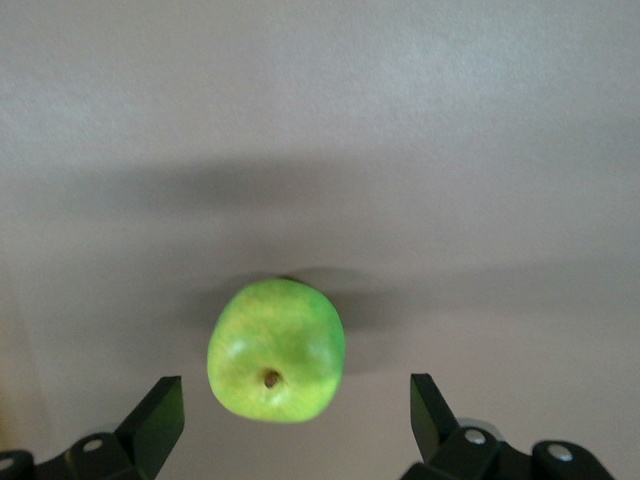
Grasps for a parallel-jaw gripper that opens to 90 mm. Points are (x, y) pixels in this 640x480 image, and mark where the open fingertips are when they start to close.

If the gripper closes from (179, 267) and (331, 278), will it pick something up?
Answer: No

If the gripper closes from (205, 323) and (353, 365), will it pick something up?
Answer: Yes

